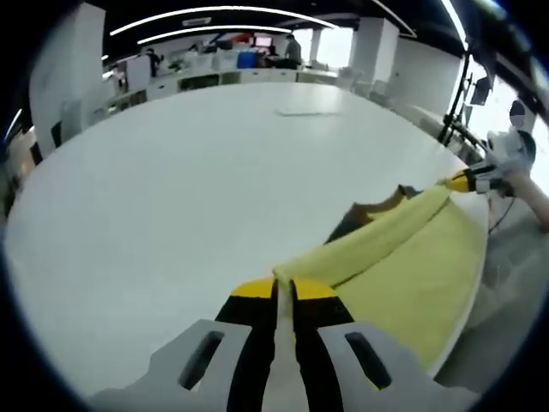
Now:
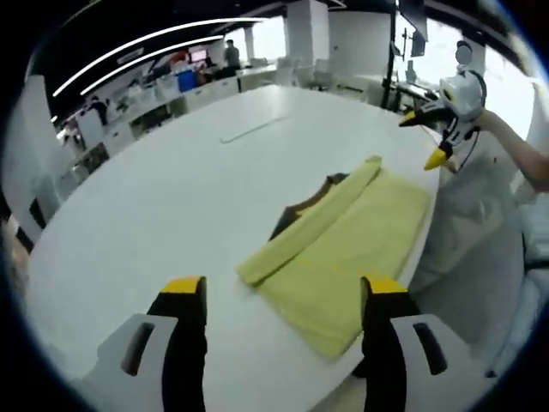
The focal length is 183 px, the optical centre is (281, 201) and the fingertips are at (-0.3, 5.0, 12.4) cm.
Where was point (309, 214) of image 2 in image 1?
[383, 220]
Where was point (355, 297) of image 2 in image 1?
[432, 340]
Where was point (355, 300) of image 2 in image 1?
[432, 345]
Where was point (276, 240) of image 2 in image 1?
[344, 241]
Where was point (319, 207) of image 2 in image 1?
[394, 217]
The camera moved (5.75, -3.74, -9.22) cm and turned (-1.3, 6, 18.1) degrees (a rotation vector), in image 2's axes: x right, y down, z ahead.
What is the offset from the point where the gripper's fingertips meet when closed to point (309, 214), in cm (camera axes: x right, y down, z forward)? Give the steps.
In image 1: (383, 220)
Lens distortion: too large to triangulate
Depth by eye: about 29.3 cm
Right of the camera = (x - centre x) * depth / focal length = (309 - 281) * 29.3 / 183 = 4.5 cm
Down from the camera = (y - centre y) * depth / focal length = (214 - 201) * 29.3 / 183 = 2.1 cm
From the fingertips = (right, down, depth) - fingertips = (4.5, 2.1, 29.3) - (-0.3, 5.0, 12.4) = (4.8, -2.9, 16.9) cm
Would the fingertips close on that exact spot? no
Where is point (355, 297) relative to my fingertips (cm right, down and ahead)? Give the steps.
In image 1: (432, 340)
Lens distortion: too large to triangulate
Depth by eye: about 19.7 cm
Right of the camera: about 9.5 cm
Down from the camera: about 12.3 cm
From the fingertips = (right, down, depth) - fingertips = (9.5, 12.3, 19.7) - (-0.3, 5.0, 12.4) = (9.8, 7.3, 7.3) cm
Would the fingertips close on that exact spot? no
